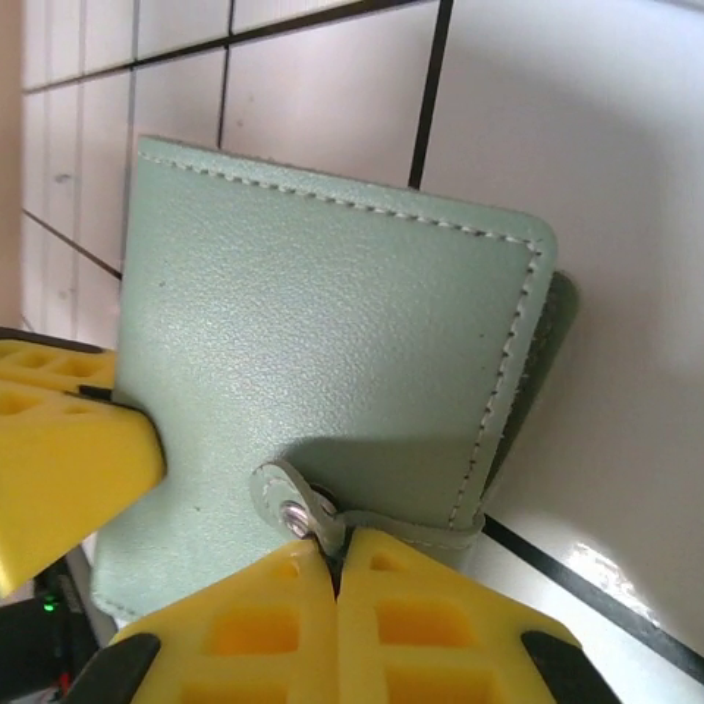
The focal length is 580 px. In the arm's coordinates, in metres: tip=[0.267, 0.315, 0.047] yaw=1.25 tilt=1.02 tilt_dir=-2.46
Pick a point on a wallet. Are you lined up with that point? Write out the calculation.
Wallet: at (330, 333)
Going straight down, the gripper lands at: (484, 532)
Error right in the picture ~ 0.002 m
Error up in the picture ~ 0.039 m
Picture right, in the arm's axes = (cos(yaw), sin(yaw)) = (cos(1.25), sin(1.25)) = (0.315, 0.949)
Picture up, in the arm's axes = (-sin(yaw), cos(yaw)) = (-0.949, 0.315)
Move = error right * picture right + error up * picture up = 0.002 * (0.315, 0.949) + 0.039 * (-0.949, 0.315) = (-0.036, 0.014) m
New position = tip + move = (0.267, 0.315) + (-0.036, 0.014) = (0.231, 0.329) m
Length of the move = sqrt((-0.036)**2 + 0.014**2) = 0.039 m
Lined up (within 0.02 m)? 0.039 >= 0.02, so no
